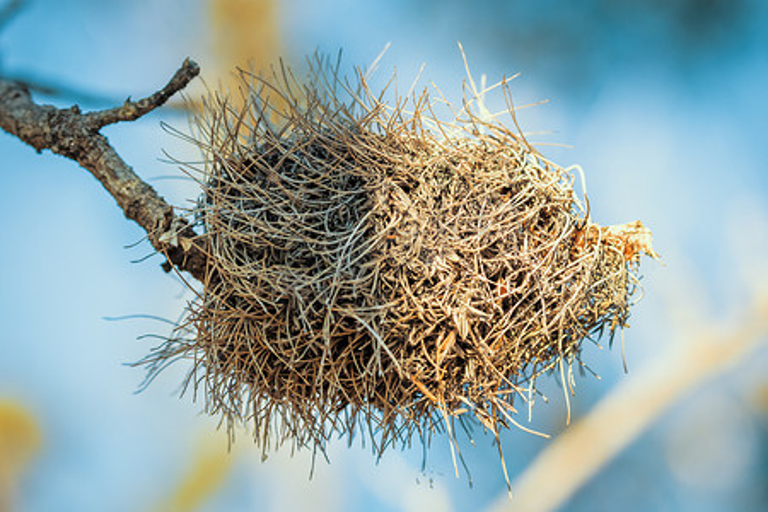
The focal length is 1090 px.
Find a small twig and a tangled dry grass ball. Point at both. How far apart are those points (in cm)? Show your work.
Small twig: at (144, 103), depth ≈ 24.3 cm
Tangled dry grass ball: at (386, 265), depth ≈ 22.5 cm
Difference in the image plane ≈ 6.5 cm
Depth difference = 24.3 − 22.5 = 1.8 cm
Total distance = √(difference in the image plane² + depth difference²) = √(6.5² + 1.8²) = 6.7 cm
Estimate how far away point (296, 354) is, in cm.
22.5
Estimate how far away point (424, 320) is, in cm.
22.5
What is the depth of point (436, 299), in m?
0.225
